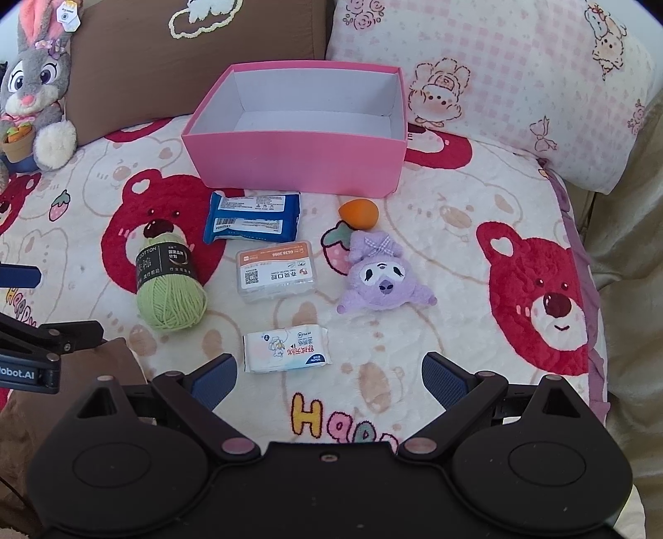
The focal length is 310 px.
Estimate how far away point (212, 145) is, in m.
0.342
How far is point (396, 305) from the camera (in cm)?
33.1
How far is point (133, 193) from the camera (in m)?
0.432
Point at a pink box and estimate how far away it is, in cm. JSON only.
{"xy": [256, 146], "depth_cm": 34.3}
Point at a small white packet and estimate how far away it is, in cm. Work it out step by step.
Pixel: (286, 348)
Edges: (244, 354), (327, 343)
Apparent span = √((327 − 244)² + (354 − 343)²) = 84 px
Actual span ≈ 8.6 cm
Distance from the camera = focal length × actual span ÷ apparent span = 310 × 8.6 ÷ 84 = 31.7 cm
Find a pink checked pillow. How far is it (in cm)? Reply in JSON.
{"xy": [551, 79], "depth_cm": 32.2}
